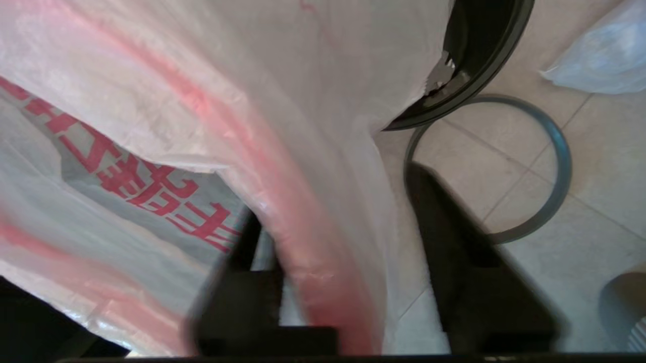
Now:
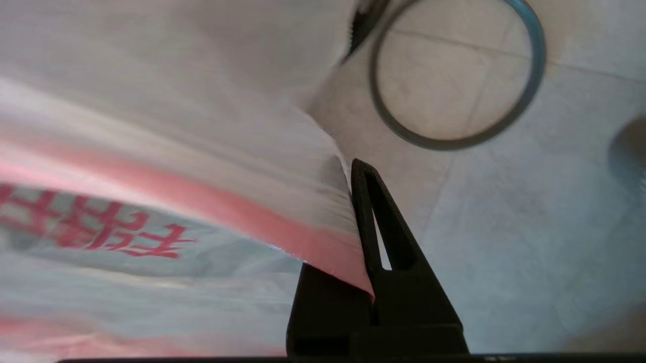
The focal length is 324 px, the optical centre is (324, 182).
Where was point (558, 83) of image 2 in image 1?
[572, 215]
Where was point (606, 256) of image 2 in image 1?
out of view
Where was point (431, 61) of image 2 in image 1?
[467, 156]
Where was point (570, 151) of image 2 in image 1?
[566, 280]
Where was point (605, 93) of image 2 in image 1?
[610, 238]
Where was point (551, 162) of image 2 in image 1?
[547, 285]
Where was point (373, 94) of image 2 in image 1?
[405, 166]
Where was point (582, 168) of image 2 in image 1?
[573, 300]
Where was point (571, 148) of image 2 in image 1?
[568, 278]
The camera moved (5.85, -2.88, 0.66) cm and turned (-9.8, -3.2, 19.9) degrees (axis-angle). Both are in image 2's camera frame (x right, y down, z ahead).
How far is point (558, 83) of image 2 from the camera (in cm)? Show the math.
Same point in image 1: (572, 215)
Lens distortion: small
With the camera's turn undone = (572, 215) rotated by (9.8, 3.2, -19.9) degrees = (594, 65)
Disparity in x = 594 − 558 = 36 px
Pixels from centre = 594 − 324 = 270 px
Depth = (focal length × move right − pixels from centre × move ahead) / disparity = (324 × 5.85 − 270 × 0.66) / 36 = (1895.4 − 178.2) / 36 = 1717.2 / 36 = 47.7 cm
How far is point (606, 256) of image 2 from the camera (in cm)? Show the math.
Same point in image 1: out of view, so can't triangulate
Depth by eye ≈ 59.2 cm
